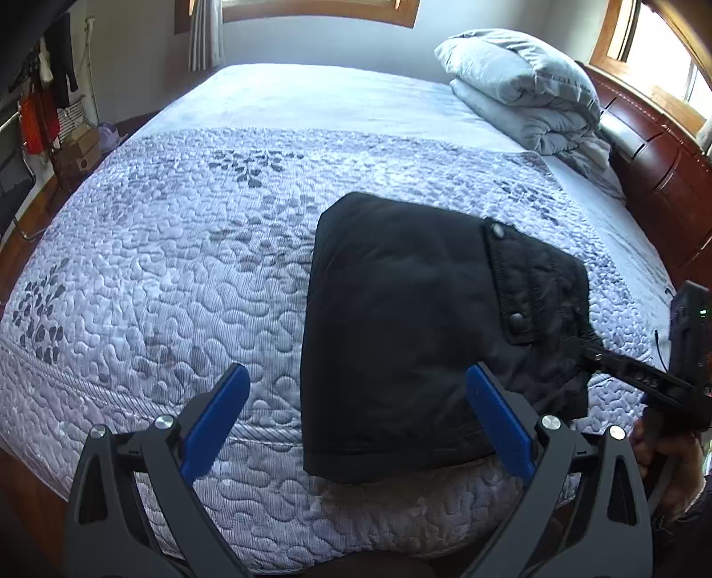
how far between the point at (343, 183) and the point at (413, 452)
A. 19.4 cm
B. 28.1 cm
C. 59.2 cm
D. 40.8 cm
D
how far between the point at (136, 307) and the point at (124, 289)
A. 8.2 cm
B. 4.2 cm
B
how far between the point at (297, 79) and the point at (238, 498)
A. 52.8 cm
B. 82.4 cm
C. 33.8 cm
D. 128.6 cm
D
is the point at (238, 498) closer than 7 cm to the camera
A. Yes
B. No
B
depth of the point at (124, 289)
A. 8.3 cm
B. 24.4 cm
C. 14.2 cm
B
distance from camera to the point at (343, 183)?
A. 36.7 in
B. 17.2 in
B
